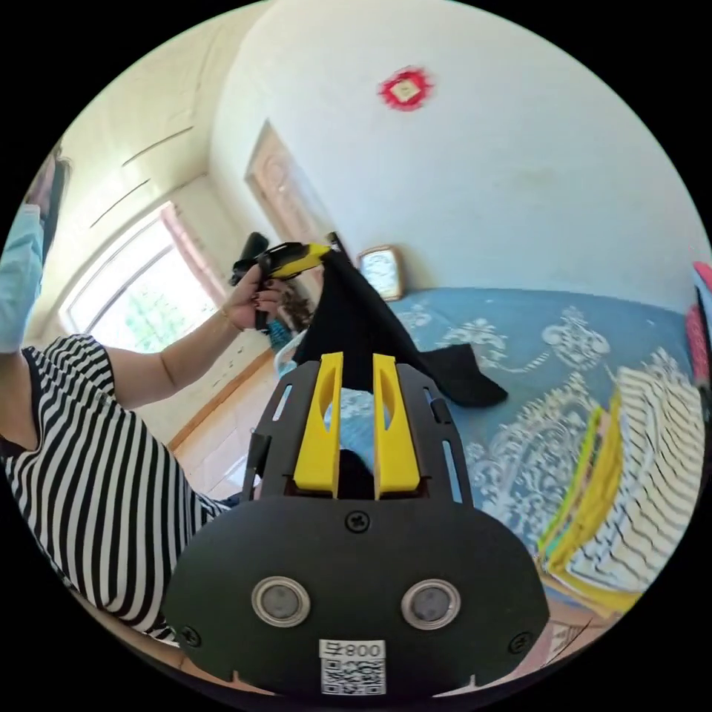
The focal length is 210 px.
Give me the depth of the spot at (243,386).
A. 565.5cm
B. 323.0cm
B.
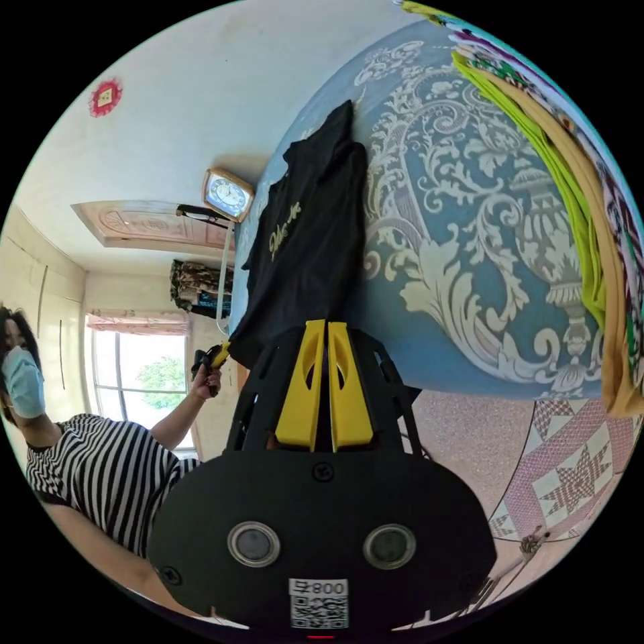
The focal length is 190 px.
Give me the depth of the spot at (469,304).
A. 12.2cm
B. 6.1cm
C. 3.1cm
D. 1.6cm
A.
